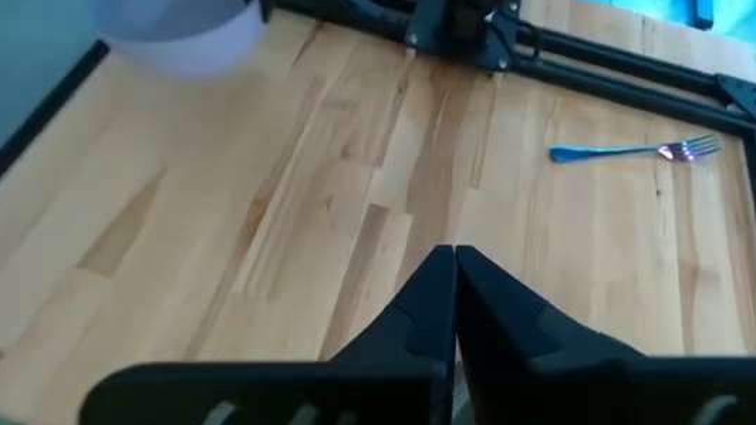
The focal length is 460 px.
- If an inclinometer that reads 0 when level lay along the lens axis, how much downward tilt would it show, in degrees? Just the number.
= 63
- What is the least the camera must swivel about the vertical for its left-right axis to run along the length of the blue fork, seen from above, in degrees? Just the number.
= 8
